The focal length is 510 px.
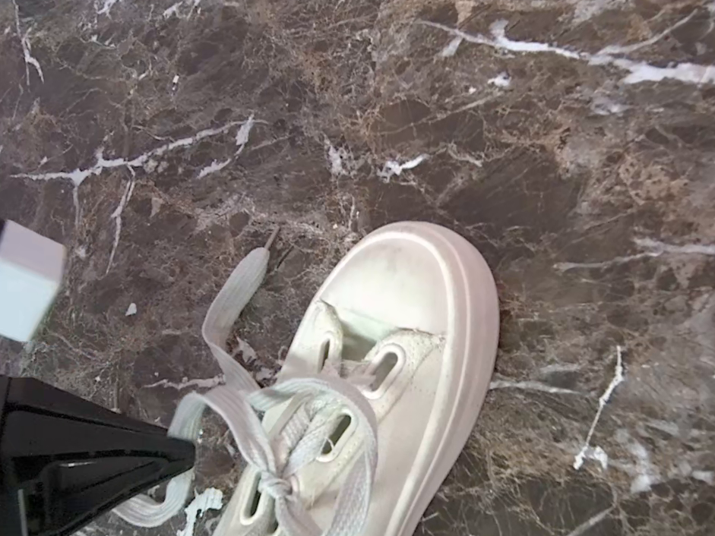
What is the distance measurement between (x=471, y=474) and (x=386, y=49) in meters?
0.250

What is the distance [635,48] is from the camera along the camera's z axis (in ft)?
0.842

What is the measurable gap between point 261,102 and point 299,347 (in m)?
0.199

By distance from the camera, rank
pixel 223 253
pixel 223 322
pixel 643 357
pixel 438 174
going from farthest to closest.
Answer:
pixel 223 253, pixel 223 322, pixel 438 174, pixel 643 357

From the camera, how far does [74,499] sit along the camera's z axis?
252 millimetres

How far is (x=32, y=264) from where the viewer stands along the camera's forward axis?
0.193 metres

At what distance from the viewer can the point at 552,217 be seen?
0.252 meters

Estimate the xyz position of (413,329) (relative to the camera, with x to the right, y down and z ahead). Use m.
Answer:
(0.025, 0.026, 0.217)

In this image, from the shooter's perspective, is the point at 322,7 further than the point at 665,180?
Yes

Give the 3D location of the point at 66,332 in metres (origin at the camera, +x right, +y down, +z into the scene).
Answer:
(-0.217, 0.049, 0.423)

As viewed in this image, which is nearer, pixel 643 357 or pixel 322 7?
pixel 643 357

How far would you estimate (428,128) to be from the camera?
1.011 feet

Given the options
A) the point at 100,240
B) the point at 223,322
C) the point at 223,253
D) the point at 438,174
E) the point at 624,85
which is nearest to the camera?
the point at 624,85

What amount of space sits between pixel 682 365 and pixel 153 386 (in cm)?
31.9

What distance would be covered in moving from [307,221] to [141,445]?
15.2 centimetres

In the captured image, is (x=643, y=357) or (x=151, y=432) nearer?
(x=643, y=357)

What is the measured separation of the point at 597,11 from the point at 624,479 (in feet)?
0.742

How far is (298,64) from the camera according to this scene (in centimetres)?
38.1

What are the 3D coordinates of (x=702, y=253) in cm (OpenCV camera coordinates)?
(15.4, -0.6, 21.0)

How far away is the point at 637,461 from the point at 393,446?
106mm

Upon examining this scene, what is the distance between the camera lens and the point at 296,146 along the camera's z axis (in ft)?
1.176

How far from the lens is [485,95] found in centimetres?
29.5

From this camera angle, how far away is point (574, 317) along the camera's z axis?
231 mm
